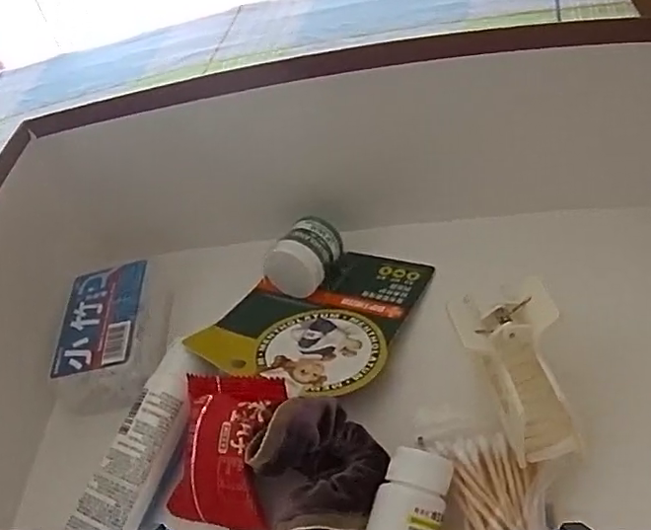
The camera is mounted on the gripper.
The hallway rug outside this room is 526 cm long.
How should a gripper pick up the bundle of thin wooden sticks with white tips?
Gently, keeping the bundle together.

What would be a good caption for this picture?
A pale drawer holding a jumble of small personal care items and packets.

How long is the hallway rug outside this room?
The hallway rug is 526 cm long.

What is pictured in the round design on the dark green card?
The round design shows cartoon-like animals, including a black and white panda.

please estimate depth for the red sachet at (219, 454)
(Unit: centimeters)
It's about 30.4 cm away.

